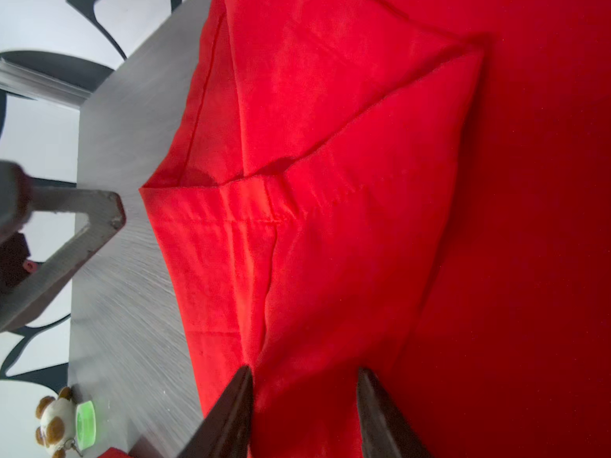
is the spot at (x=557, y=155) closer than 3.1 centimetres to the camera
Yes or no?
no
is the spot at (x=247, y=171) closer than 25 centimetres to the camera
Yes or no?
yes
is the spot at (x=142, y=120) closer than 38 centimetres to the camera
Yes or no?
yes
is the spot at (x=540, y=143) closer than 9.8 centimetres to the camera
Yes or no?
yes
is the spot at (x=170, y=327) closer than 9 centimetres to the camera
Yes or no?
no
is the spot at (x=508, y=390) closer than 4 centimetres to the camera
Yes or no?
no
